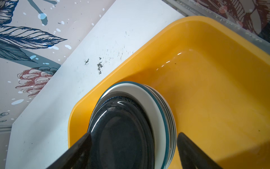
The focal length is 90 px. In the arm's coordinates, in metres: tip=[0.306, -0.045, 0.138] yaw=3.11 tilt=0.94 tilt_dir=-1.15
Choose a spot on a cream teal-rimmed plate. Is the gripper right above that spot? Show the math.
Cream teal-rimmed plate: pixel (154, 102)
Going straight down, the gripper lands at: (153, 131)
Offset right in the image ~ 0.004 m
Offset up in the image ~ 0.040 m
Image right, in the arm's axes = (cos(yaw), sin(yaw)) = (cos(3.11), sin(3.11)) = (-1.000, 0.032)
Image up, in the arm's axes = (-sin(yaw), cos(yaw)) = (-0.032, -1.000)
Move = offset right * image right + offset up * image up = 0.004 * (-1.000, 0.032) + 0.040 * (-0.032, -1.000) = (-0.005, -0.040) m
Target = tip + move = (0.306, -0.045) + (-0.005, -0.040) = (0.301, -0.085) m
Distance to move = sqrt((-0.005)**2 + (-0.040)**2) = 0.040 m
Lined up (within 0.02 m)? 0.040 >= 0.02, so no
